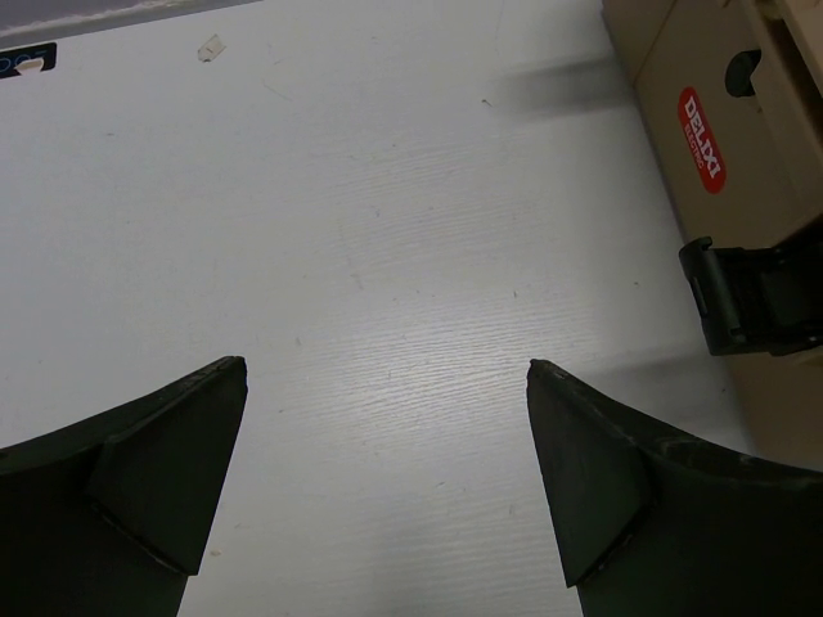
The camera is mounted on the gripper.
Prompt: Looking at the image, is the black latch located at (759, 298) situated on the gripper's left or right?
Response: right

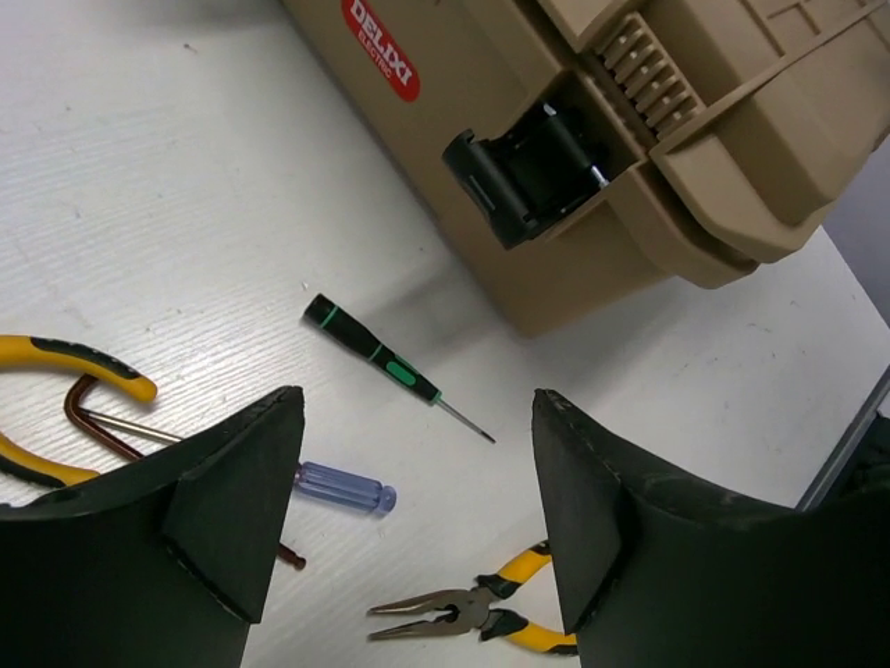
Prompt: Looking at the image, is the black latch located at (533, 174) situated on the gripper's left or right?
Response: right

